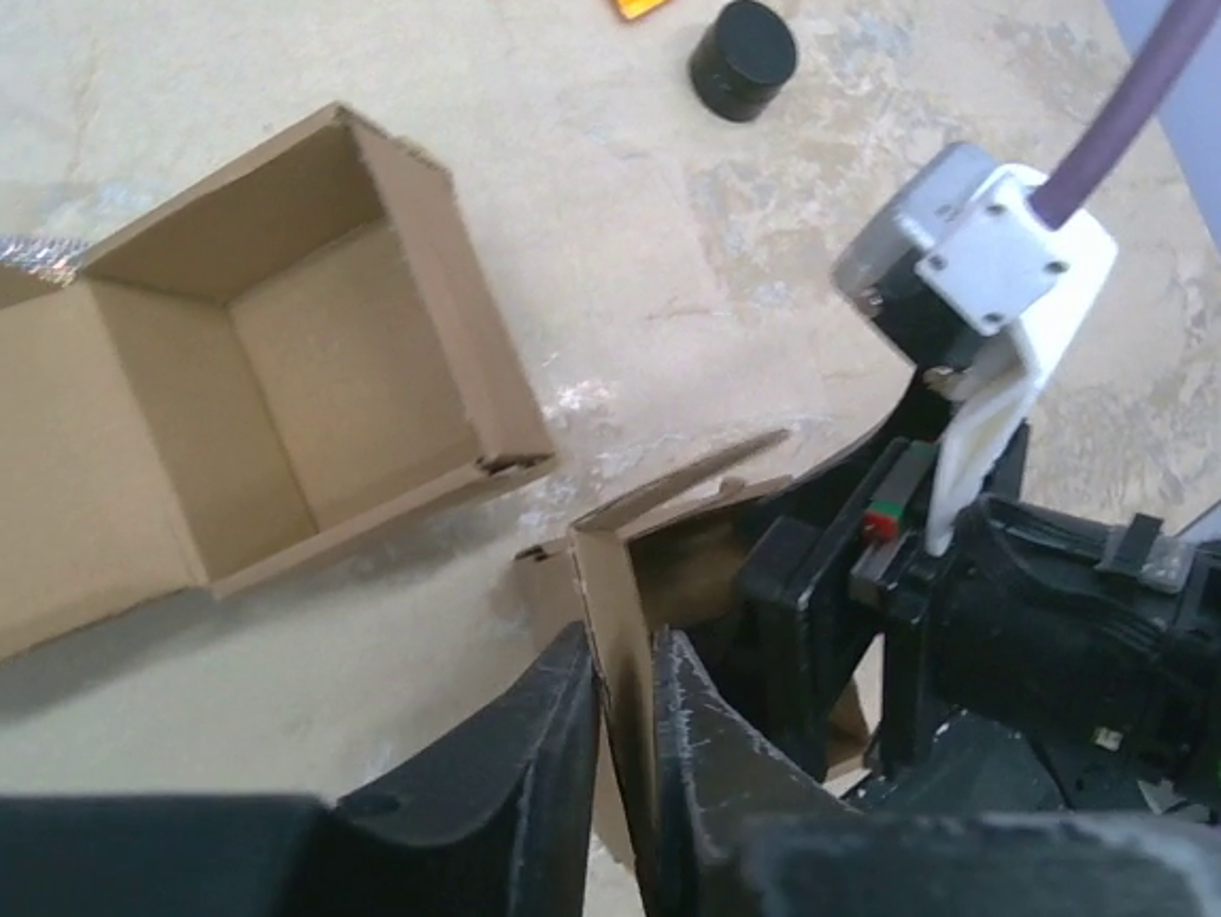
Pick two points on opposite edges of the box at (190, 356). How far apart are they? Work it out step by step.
Real size ≈ 11.1 cm
Endpoints: (139, 221), (274, 574)
Size in pixels = √((274 - 139)² + (574 - 221)²) = 378 px
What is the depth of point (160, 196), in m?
0.30
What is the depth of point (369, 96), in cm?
34.4
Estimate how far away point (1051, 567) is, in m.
0.19
